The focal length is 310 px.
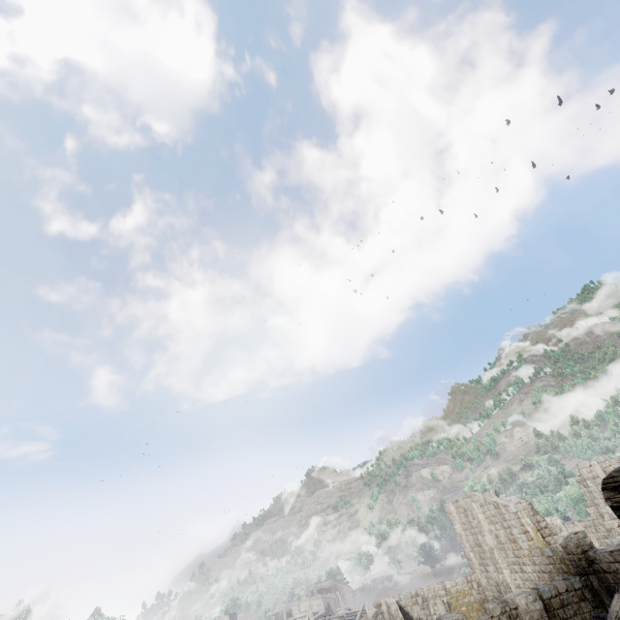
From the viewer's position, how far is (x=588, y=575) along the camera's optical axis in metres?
19.0

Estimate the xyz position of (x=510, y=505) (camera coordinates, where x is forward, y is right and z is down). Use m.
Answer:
(25.30, 16.32, 15.93)

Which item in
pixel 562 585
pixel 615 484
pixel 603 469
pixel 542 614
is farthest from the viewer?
pixel 603 469

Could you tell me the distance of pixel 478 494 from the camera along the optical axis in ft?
96.1

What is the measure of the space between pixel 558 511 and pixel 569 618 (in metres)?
57.7

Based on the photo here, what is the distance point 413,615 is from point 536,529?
1390 centimetres

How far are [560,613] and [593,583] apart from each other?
3058 mm

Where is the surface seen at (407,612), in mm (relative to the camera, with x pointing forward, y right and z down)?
(27828, 8740, 27176)

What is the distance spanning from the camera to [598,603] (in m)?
18.3

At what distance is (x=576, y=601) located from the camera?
18250 mm

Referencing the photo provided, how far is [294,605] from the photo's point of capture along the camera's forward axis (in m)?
58.6

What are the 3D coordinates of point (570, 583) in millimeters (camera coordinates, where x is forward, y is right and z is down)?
(18750, 15732, 16553)

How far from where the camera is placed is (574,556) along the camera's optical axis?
1978cm

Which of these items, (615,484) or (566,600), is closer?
(615,484)

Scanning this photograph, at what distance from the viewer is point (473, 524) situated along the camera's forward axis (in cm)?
3019

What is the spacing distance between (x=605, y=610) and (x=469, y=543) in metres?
14.5

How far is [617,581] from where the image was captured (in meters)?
17.7

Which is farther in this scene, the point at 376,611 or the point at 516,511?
the point at 376,611

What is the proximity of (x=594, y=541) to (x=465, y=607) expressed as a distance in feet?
43.0

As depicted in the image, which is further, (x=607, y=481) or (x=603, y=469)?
(x=603, y=469)

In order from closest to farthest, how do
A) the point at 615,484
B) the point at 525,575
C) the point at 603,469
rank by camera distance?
the point at 615,484
the point at 525,575
the point at 603,469

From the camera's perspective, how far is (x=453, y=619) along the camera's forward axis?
17.1 meters

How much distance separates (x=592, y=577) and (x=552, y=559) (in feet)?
10.8
